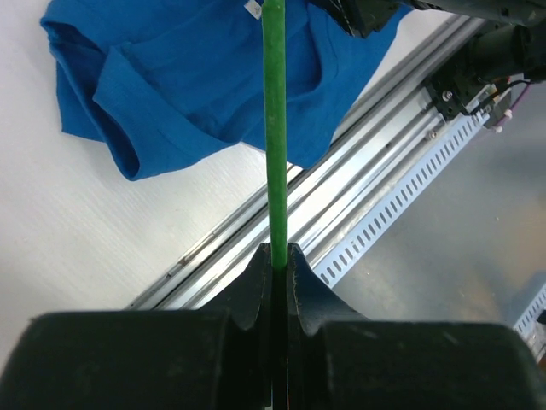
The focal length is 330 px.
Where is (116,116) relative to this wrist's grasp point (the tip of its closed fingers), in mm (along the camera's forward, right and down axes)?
(98, -121, -86)

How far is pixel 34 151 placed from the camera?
0.27 m

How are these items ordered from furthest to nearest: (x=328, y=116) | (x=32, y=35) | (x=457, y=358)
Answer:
(x=328, y=116), (x=32, y=35), (x=457, y=358)

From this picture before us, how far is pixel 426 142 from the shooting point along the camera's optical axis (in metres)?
0.45

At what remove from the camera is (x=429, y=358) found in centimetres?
3.1

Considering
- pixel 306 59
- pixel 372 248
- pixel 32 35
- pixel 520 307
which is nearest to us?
pixel 32 35

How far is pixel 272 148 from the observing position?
0.319ft

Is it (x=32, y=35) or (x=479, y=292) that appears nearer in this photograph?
(x=32, y=35)

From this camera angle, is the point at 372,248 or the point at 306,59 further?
the point at 372,248

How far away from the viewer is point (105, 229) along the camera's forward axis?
11.85 inches

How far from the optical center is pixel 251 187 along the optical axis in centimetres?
35.4

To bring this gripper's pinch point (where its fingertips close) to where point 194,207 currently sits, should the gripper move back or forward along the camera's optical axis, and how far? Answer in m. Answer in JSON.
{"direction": "forward", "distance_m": 0.182}

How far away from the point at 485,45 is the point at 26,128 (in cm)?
51.8

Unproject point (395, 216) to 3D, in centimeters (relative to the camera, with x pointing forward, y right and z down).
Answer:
(43.9, 15.6, 1.4)

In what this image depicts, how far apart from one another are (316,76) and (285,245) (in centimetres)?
27.8

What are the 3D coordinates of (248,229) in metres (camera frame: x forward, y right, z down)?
(0.359, -0.031, 0.025)

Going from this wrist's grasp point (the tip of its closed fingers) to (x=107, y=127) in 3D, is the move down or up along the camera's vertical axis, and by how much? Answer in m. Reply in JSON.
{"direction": "up", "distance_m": 0.081}

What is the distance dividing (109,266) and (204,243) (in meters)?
0.09

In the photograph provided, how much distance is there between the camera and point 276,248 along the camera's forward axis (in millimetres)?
111

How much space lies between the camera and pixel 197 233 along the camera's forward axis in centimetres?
33.6

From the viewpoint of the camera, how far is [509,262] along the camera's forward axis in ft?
1.81

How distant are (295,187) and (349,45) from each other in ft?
0.55

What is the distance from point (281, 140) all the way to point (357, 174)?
327mm

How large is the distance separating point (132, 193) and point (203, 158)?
7.3cm

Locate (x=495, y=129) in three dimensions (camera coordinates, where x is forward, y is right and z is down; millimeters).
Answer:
(492, 325, -114)

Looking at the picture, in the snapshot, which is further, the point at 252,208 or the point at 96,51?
the point at 252,208

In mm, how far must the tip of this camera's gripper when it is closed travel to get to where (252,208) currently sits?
212
